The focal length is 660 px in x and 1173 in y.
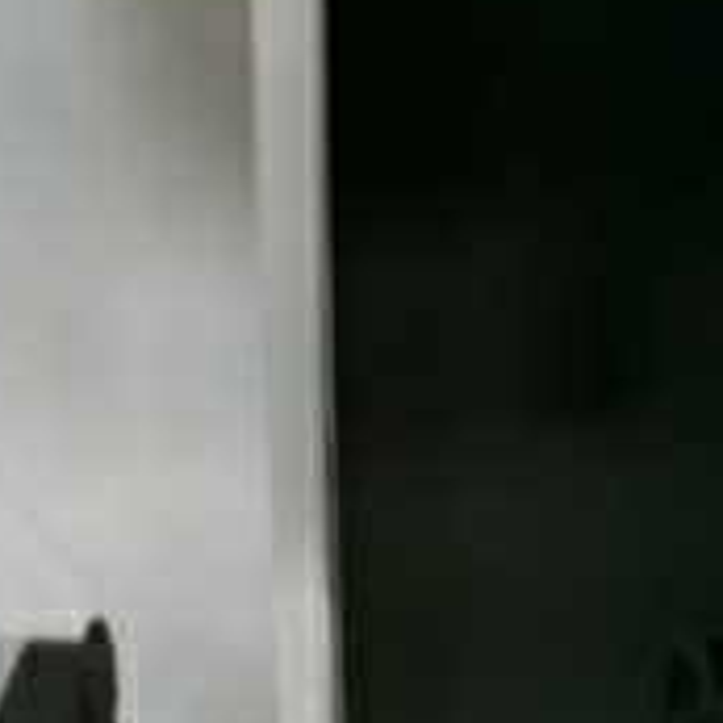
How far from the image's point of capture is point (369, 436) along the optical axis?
0.348 feet

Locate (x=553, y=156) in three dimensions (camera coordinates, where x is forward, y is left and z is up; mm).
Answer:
(98, -28, 17)

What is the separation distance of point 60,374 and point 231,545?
1.19 inches

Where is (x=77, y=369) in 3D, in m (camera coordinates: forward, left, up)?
(0.100, 0.043, -0.001)

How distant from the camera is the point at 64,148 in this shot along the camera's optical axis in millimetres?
93

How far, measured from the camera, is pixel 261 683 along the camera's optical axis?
0.114 meters

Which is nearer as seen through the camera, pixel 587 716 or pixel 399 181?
pixel 399 181

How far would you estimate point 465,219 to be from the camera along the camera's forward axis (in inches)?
3.92

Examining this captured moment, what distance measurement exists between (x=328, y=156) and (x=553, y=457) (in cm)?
4.6

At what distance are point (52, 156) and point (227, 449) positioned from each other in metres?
0.035

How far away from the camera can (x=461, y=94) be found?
95 mm

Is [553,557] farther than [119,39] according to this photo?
Yes

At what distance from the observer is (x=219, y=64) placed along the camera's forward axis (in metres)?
0.091

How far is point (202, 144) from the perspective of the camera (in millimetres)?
93

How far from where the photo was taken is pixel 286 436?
10.3cm

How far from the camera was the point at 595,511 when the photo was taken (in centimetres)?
11.0

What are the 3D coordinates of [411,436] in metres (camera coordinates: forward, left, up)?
(0.106, -0.008, -0.007)

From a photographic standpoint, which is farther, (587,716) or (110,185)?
(587,716)

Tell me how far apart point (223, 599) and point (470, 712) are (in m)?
0.045

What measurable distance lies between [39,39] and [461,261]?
0.206ft

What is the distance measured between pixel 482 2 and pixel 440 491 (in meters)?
0.044
